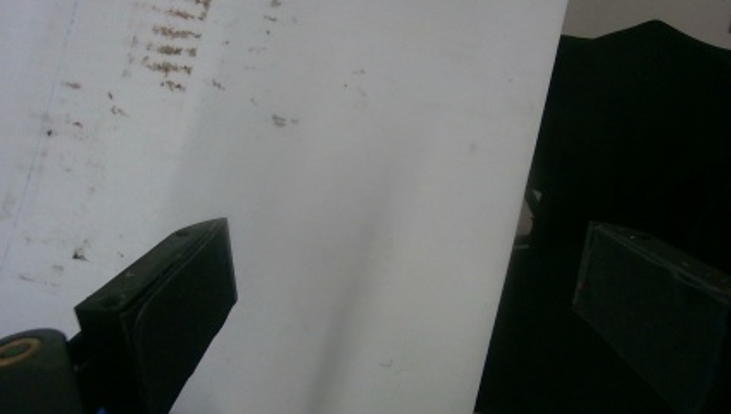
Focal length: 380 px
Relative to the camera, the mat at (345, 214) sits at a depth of 23 centimeters.
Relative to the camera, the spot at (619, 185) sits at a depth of 36 centimeters.
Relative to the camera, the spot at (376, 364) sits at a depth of 23 centimeters.
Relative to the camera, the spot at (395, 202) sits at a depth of 24 centimeters.
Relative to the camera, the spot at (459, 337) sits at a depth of 24 centimeters.
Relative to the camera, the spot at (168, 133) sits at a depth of 23 centimeters.
